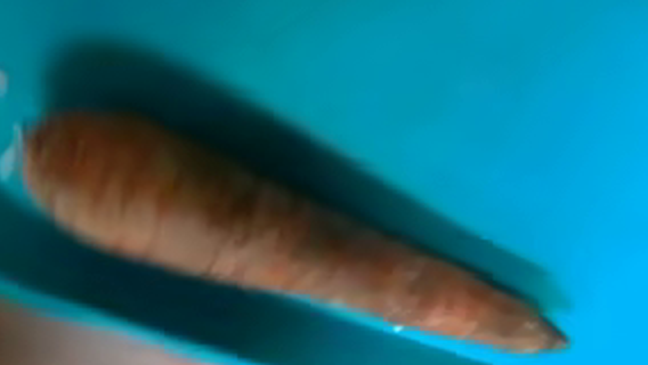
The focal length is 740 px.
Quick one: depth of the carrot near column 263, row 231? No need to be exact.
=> Approximately 6 inches.
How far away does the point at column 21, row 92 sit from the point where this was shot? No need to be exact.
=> Approximately 6 inches.
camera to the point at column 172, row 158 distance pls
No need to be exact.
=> Approximately 5 inches.
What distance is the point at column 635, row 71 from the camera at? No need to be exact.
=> Approximately 6 inches.
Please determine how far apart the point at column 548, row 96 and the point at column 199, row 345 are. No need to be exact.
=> Approximately 4 inches.
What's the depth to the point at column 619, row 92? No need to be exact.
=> Approximately 6 inches.
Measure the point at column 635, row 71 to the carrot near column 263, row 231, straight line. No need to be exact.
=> Approximately 3 inches.
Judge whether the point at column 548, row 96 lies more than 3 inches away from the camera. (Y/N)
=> Y.
